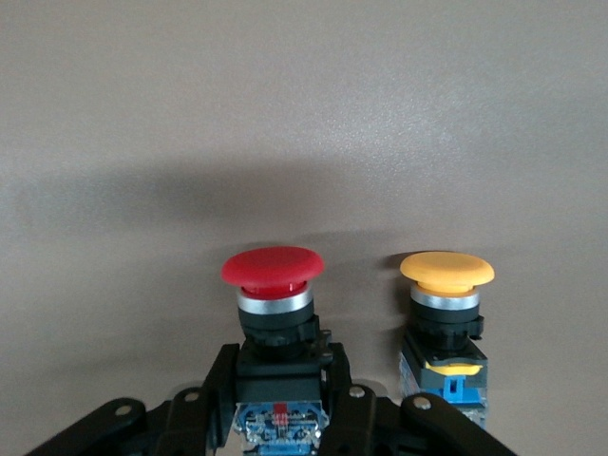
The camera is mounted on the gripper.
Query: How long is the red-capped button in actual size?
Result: about 0.037 metres
